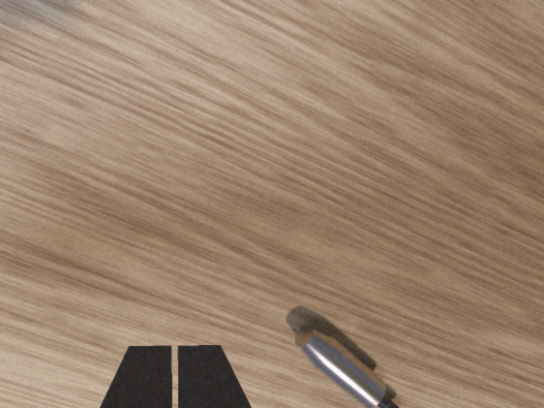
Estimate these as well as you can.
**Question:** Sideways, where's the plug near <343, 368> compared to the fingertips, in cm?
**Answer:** 4.2 centimetres to the right

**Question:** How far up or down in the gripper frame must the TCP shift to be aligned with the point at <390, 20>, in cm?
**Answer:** 3.8 centimetres up

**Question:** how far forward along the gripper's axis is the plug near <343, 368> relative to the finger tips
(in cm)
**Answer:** 5.4 centimetres

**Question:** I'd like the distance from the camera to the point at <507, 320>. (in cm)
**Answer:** 20.6 centimetres

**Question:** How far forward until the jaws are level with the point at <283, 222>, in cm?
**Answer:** 6.1 centimetres

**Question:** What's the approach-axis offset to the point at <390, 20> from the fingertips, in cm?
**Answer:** 6.2 centimetres

